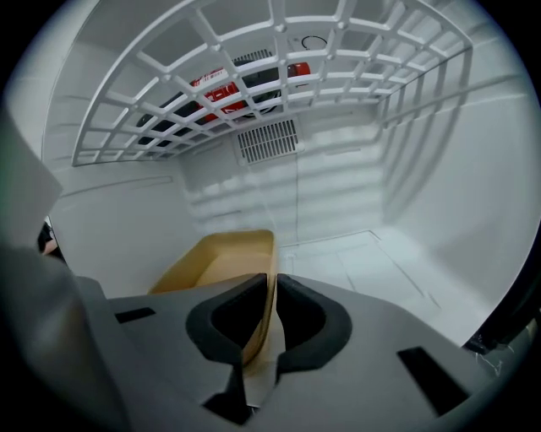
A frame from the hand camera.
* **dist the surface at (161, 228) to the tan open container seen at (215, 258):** 0.10m
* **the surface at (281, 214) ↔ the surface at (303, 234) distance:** 0.05m
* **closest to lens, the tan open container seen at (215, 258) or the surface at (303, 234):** the tan open container seen at (215, 258)
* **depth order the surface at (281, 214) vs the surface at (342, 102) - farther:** the surface at (281, 214)
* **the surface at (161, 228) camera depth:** 0.16m
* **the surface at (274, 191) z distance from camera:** 0.20m
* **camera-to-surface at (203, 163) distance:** 0.20m
